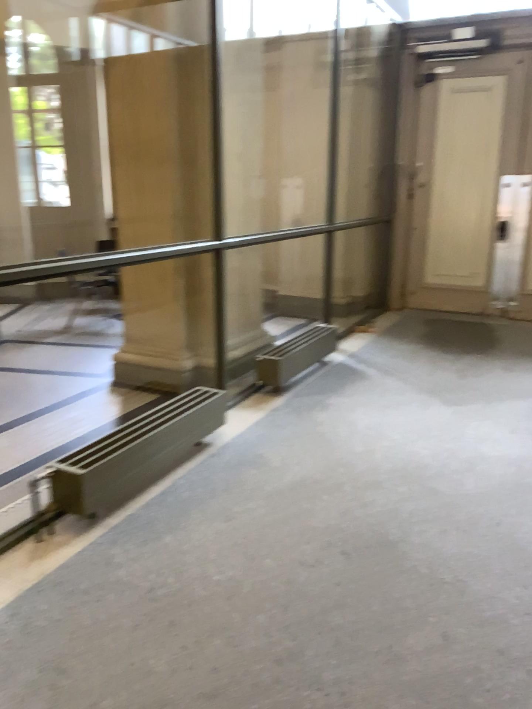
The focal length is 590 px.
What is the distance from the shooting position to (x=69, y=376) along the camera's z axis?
4812mm

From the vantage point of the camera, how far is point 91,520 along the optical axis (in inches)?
107

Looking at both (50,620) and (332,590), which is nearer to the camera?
(50,620)

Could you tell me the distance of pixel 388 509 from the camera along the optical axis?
2824 millimetres

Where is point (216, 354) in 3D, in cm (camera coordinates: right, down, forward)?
(-40, 2, 466)

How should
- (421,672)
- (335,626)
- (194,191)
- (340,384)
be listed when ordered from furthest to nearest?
(340,384) > (194,191) > (335,626) > (421,672)

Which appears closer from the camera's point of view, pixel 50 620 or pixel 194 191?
pixel 50 620

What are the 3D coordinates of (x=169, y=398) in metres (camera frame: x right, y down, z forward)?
(-0.60, 0.28, 3.62)

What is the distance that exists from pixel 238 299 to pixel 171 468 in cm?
203

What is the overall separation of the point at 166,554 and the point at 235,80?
3542 millimetres

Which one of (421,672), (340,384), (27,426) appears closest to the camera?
(421,672)

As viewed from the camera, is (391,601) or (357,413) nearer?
(391,601)

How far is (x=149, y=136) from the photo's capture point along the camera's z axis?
4.18 m

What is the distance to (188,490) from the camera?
3.00 metres

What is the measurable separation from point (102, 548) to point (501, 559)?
167cm

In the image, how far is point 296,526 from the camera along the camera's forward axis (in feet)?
8.79

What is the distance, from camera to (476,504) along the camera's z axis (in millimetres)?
2871

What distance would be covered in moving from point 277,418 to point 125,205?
6.38 feet

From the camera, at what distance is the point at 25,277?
2.45 metres

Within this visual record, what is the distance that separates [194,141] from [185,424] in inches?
85.0

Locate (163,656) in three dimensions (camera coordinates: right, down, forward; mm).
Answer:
(-337, 988, 1930)

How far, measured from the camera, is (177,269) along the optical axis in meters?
4.50

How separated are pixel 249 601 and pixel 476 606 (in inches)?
32.8
